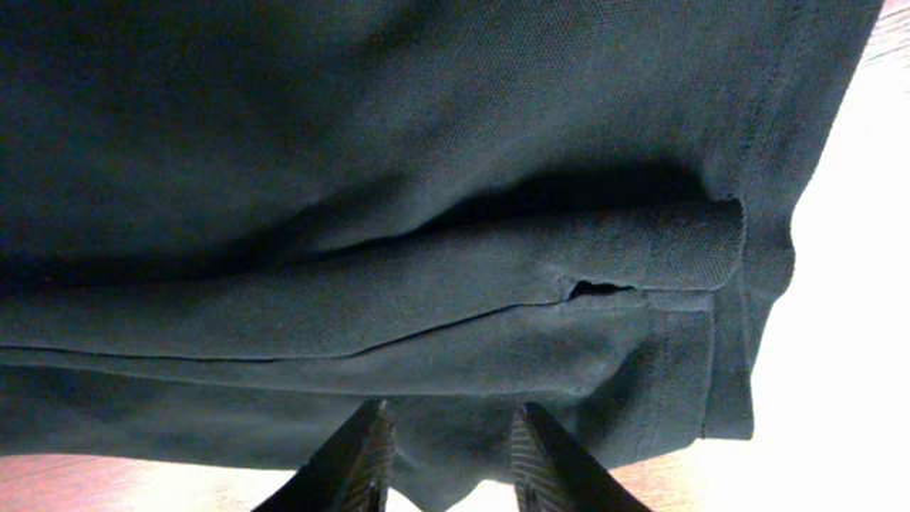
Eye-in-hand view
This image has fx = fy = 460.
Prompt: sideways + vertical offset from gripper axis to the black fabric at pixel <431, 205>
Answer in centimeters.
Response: Left 0.7 cm; up 2.0 cm.

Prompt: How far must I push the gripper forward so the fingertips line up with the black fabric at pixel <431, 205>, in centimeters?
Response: Approx. 8.0 cm.

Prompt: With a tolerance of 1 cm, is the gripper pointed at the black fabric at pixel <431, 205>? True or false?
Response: False.

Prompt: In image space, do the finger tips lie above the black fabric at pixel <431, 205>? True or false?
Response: False.

